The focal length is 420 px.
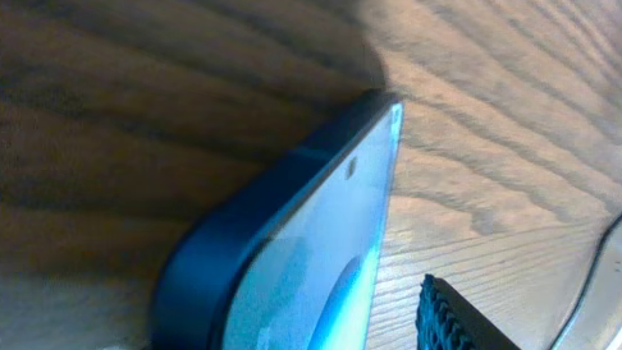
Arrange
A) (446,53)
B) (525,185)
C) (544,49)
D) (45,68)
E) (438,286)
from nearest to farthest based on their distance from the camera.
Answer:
(45,68)
(438,286)
(446,53)
(544,49)
(525,185)

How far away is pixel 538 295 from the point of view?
0.257 metres

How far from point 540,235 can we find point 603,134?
6.4cm

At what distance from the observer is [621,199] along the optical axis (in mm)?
292

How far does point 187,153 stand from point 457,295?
0.060 m

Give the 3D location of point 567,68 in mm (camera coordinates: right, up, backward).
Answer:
(101, 42, -156)

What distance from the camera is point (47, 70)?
0.196 feet

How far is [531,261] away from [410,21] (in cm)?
18.1

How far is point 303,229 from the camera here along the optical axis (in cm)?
7.3

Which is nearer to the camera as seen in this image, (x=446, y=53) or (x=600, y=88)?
(x=446, y=53)

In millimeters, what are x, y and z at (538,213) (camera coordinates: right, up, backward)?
(112, -19, -200)

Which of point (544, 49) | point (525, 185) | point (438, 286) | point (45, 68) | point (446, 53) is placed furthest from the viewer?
point (525, 185)

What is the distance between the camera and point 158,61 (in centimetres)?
6.8

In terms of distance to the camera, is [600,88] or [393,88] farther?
[600,88]

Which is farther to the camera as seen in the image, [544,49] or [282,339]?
[544,49]

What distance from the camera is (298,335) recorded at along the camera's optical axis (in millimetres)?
84

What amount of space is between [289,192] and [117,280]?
37 mm

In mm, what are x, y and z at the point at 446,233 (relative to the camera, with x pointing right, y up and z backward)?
(49, -21, -150)

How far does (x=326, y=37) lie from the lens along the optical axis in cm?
8.5

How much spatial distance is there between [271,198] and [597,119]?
196 mm

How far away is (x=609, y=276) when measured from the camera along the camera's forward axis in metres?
0.385

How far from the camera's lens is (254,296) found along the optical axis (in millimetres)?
64
